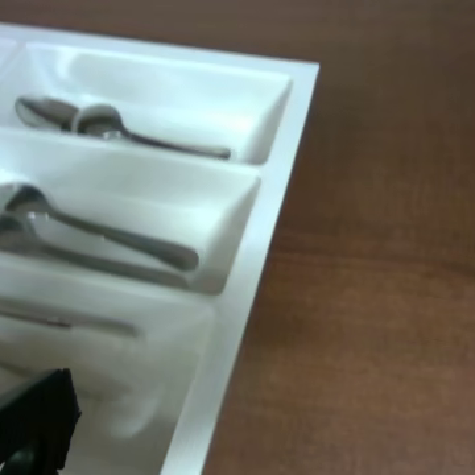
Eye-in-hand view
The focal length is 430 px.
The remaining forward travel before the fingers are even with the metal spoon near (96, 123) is 0.30 meters.
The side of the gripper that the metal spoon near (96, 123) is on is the left.
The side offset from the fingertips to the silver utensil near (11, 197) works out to 0.21 meters left.
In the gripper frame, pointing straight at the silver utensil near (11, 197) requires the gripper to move down.
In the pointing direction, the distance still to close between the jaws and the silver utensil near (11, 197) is 0.24 meters.
